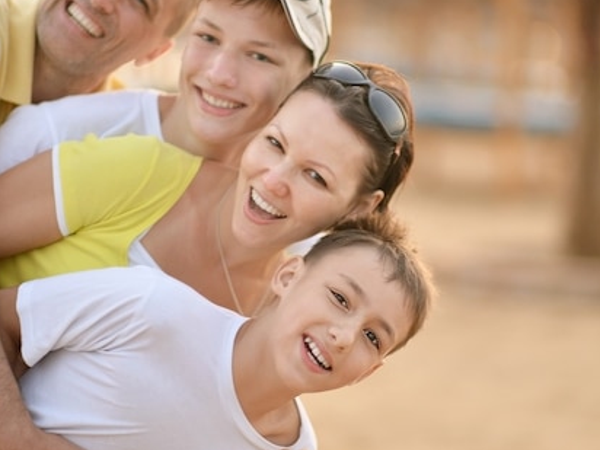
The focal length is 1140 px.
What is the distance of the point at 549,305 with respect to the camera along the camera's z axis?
935 centimetres

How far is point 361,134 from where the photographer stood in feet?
7.69

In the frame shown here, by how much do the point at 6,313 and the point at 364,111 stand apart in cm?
84

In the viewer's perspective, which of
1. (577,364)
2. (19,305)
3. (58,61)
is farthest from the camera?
(577,364)

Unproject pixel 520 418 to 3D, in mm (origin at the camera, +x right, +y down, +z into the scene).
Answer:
(1275, 1120, 6568)

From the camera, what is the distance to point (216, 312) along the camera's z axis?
2.28 meters

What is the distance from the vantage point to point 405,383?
7195 millimetres

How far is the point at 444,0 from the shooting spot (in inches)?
812

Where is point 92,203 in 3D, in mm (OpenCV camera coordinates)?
(-426, -45, 2355)

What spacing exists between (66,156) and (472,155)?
19.3 m

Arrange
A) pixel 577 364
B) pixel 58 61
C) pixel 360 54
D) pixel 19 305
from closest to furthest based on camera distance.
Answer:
pixel 19 305 → pixel 58 61 → pixel 577 364 → pixel 360 54

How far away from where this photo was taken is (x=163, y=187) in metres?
2.44

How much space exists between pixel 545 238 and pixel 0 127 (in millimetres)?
10345

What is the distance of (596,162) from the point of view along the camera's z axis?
10715 mm

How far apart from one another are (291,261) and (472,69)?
27864 millimetres

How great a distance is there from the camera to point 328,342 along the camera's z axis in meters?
2.20

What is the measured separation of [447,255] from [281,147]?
346 inches

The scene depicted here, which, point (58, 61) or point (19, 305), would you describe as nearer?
point (19, 305)

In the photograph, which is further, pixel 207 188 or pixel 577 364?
pixel 577 364

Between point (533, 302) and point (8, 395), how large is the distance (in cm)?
762

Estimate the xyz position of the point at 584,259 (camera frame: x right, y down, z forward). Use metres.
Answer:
(2.67, 0.33, 10.61)

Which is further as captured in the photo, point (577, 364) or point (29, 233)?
point (577, 364)

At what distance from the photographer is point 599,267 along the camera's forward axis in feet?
33.8
